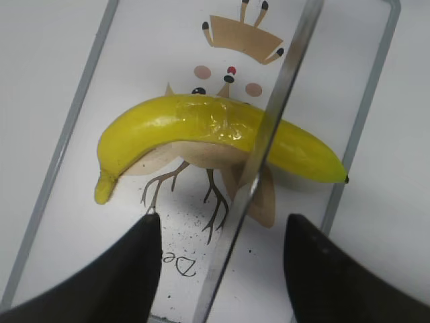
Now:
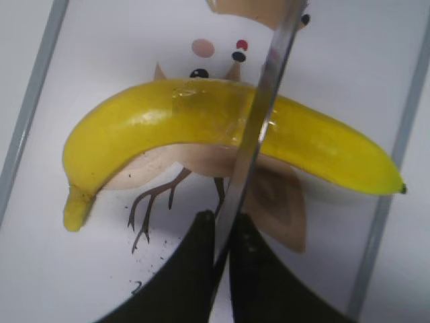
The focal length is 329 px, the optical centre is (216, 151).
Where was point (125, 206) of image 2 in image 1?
[139, 188]
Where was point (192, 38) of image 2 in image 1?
[195, 64]
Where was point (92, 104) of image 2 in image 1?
[118, 111]
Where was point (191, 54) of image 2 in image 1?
[193, 76]
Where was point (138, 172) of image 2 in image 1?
[150, 163]
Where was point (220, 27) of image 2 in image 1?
[214, 57]
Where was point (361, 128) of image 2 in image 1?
[320, 135]
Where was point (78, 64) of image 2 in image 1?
[110, 81]
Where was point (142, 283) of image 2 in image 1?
hidden
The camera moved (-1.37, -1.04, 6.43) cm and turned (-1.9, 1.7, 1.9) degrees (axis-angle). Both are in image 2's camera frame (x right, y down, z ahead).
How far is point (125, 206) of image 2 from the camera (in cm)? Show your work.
Same point in image 1: (139, 188)
Lens distortion: small
Without the rotation = (139, 188) rotated by (1.9, -1.7, -1.9) degrees = (130, 180)
Shift in y = 180 - 206 = -26 px
Pixels from centre = 180 - 151 = 29 px
Depth = (focal length * move down - pixels from centre * move ahead) / shift = (329 * (-1.04) - 29 * 6.43) / (-26) = (-342.16 - 186.47) / (-26) = -528.63 / (-26) = 20.3 cm
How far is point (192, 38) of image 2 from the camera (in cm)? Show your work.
Same point in image 1: (195, 64)
Lens distortion: small
Without the rotation = (195, 64) rotated by (1.9, -1.7, -1.9) degrees = (182, 53)
Shift in y = 53 - 38 = 15 px
Pixels from centre = 53 - 151 = -98 px
Depth = (focal length * move down - pixels from centre * move ahead) / shift = (329 * (-1.04) - (-98) * 6.43) / 15 = (-342.16 - (-630.14)) / 15 = 287.98 / 15 = 19.2 cm
